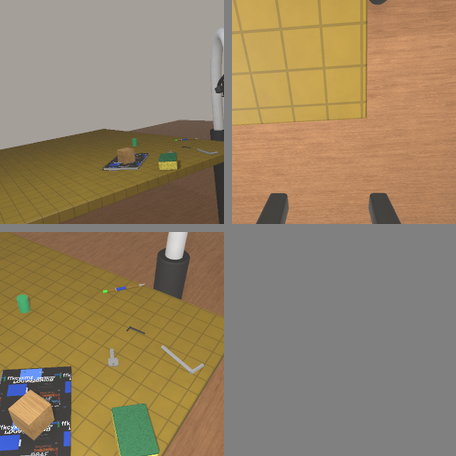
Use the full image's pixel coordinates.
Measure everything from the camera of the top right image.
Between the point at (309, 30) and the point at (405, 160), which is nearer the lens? the point at (309, 30)
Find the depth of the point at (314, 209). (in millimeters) approx. 1143 mm
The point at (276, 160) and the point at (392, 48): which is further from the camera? the point at (276, 160)
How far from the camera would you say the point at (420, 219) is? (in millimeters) approx. 1199 mm
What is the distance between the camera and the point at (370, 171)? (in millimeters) approx. 1068 mm
